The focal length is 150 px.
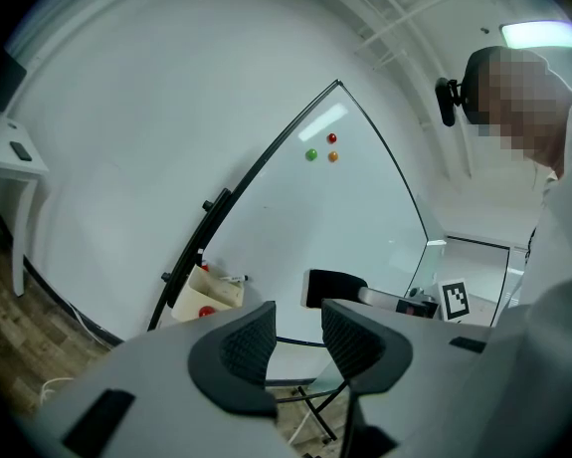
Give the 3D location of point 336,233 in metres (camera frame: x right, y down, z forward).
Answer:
(0.165, 0.014, 0.471)

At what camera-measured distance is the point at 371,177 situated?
1.672 ft

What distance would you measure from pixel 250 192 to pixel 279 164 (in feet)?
0.342

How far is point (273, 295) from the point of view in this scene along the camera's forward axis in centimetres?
41.1

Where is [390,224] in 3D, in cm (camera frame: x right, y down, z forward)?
(47.4, -2.2, 59.6)

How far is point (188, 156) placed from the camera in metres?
0.290

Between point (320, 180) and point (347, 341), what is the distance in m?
0.413

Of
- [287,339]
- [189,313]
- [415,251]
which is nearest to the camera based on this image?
[189,313]

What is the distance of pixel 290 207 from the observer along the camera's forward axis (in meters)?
0.397

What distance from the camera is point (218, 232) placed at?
13.19 inches

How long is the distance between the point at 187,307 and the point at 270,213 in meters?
0.272

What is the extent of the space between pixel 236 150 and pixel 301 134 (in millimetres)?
188

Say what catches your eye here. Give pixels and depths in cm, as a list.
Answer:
- box (212, 290): 28.7 cm
- eraser (333, 288): 20.3 cm

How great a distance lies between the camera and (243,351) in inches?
2.79

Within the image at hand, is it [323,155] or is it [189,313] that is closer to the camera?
[189,313]

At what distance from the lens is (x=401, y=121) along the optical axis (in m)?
0.915

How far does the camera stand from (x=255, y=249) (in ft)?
1.227

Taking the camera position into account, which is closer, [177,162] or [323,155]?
[177,162]
